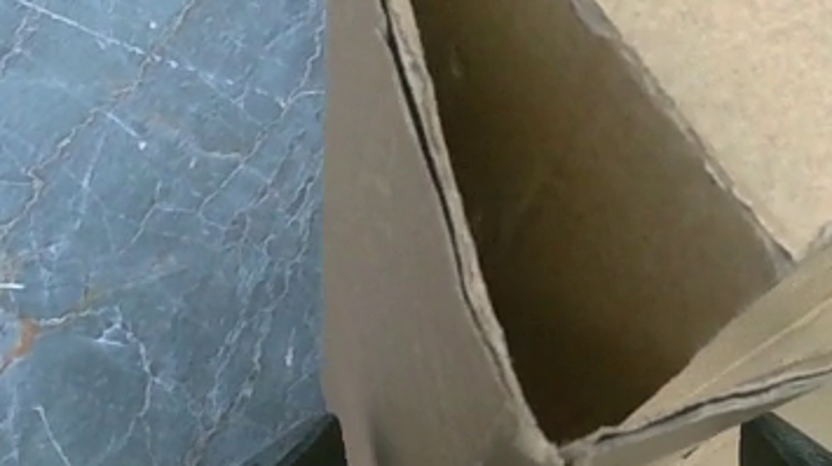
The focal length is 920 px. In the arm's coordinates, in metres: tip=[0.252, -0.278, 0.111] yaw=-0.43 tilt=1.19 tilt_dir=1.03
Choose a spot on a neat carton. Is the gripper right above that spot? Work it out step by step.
Neat carton: at (673, 15)
Spot straight below the gripper: (529, 435)
Gap right in the picture ≈ -0.011 m (as if seen from straight overhead; perspective puts the point's pixel right of the landing spot)
Gap up in the picture ≈ 0.018 m
Picture right, in the arm's axes = (cos(yaw), sin(yaw)) = (cos(-0.43), sin(-0.43)) = (0.909, -0.417)
Picture up, in the arm's axes = (-sin(yaw), cos(yaw)) = (0.417, 0.909)
Move = gap right * picture right + gap up * picture up = -0.011 * (0.909, -0.417) + 0.018 * (0.417, 0.909) = (-0.002, 0.021) m
Target = tip + move = (0.252, -0.278) + (-0.002, 0.021) = (0.250, -0.257) m
Length of the move = sqrt((-0.002)^2 + 0.021^2) = 0.021 m
Lined up (within 0.02 m)? 0.021 >= 0.02, so no
